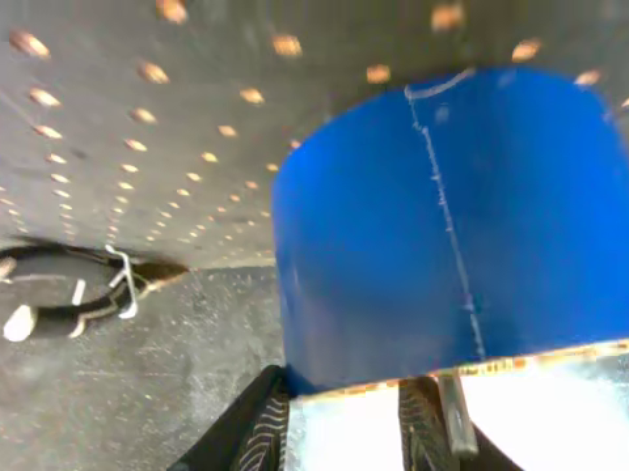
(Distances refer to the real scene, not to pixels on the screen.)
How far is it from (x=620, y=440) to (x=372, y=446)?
0.166m

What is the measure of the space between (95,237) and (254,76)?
0.654ft

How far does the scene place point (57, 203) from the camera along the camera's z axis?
18.3 cm

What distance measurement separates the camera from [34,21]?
75mm

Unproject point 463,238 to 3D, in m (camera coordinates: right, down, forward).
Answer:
(0.025, 0.001, 0.069)

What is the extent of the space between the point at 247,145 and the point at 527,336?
0.090m

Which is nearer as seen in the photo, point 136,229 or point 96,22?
point 96,22

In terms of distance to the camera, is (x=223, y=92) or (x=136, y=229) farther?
(x=136, y=229)

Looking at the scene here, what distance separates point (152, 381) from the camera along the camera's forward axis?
0.383m

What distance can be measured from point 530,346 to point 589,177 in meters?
0.033

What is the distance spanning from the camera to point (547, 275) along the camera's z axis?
0.208ft

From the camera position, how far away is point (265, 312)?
1.160 feet

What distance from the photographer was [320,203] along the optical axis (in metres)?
0.091

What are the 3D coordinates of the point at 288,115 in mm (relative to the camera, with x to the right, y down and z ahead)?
(-6, -29, 105)

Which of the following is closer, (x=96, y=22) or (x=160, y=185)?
(x=96, y=22)

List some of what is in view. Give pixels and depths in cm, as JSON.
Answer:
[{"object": "blue tape roll", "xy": [476, 224], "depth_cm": 6.9}]

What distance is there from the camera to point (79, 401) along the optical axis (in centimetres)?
40.7

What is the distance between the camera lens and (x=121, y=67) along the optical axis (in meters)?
0.087
